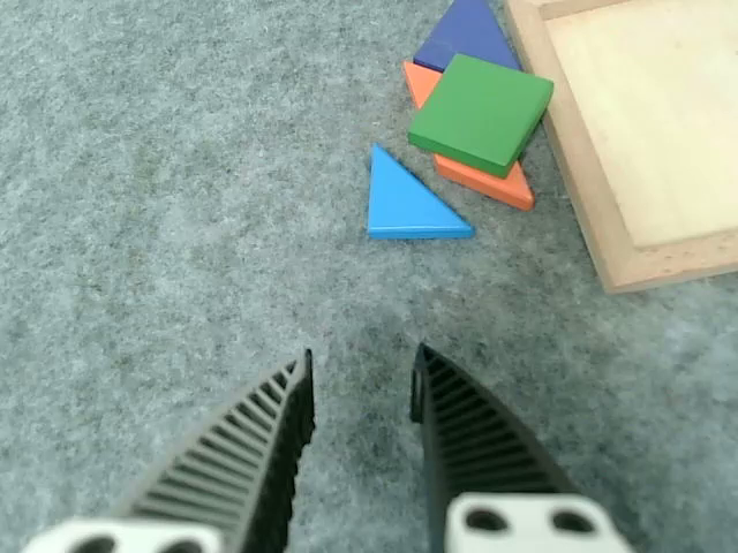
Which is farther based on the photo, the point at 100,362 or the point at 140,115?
the point at 140,115

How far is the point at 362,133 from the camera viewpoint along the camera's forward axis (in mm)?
180

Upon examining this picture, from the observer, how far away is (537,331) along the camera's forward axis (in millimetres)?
148

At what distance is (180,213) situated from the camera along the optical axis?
175mm

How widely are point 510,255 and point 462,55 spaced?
0.224ft

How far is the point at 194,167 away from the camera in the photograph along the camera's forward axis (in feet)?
0.59

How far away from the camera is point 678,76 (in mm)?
164

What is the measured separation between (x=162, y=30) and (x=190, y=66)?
23 millimetres

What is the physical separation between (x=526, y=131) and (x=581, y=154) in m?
0.02

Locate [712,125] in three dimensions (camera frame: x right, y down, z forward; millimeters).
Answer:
(104, -43, 154)

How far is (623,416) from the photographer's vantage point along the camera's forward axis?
5.46 inches

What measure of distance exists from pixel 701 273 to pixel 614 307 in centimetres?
2.4

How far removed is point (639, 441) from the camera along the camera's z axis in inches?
5.37

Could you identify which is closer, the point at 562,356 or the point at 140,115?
the point at 562,356

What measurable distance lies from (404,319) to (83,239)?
110 millimetres

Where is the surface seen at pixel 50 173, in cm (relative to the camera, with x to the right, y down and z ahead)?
(-10.9, -3.5, 18.8)

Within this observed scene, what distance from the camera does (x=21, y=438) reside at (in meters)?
0.15

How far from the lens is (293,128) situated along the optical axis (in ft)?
0.59

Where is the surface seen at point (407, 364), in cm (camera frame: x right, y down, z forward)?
(1.4, 2.7, 14.8)

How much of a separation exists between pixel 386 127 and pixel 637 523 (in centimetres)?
13.6
